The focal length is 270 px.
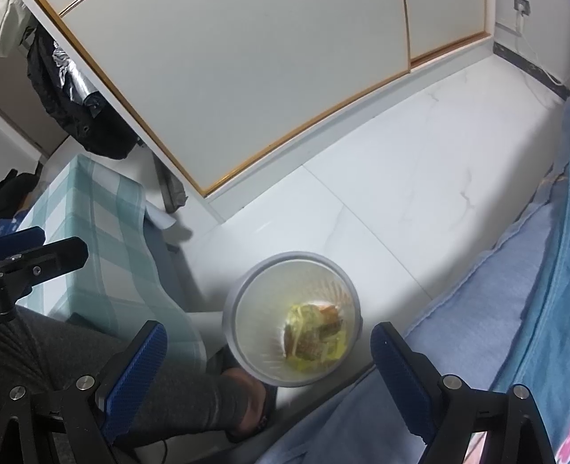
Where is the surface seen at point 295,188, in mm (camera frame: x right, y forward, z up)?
(30, 784, 124)

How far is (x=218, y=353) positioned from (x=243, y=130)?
502mm

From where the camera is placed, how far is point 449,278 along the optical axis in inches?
21.92

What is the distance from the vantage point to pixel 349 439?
0.503 ft

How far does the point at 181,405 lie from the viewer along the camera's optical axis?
273mm

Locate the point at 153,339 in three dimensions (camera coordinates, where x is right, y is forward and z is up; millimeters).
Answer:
(-51, 92, -42)

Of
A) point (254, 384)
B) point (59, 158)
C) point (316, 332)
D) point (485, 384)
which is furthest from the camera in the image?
point (59, 158)

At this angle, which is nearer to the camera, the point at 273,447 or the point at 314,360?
the point at 273,447

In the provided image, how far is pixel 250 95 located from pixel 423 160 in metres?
0.513

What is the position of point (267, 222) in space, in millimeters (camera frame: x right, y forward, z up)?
(-47, 758, 26)

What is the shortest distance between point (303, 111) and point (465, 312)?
0.628 meters

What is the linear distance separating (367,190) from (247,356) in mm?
533

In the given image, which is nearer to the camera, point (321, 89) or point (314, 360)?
point (314, 360)

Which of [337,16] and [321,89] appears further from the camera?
[321,89]

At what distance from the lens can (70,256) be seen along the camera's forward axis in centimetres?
11.8

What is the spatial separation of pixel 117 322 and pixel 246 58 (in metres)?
0.534

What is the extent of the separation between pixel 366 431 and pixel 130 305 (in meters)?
0.340

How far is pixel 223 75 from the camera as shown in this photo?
0.489m

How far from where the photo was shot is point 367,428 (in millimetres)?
153

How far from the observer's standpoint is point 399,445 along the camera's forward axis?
12.9 cm

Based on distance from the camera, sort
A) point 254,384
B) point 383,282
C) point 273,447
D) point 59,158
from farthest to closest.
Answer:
1. point 59,158
2. point 383,282
3. point 254,384
4. point 273,447

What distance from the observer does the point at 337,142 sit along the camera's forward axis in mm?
824

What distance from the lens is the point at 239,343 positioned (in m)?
0.387
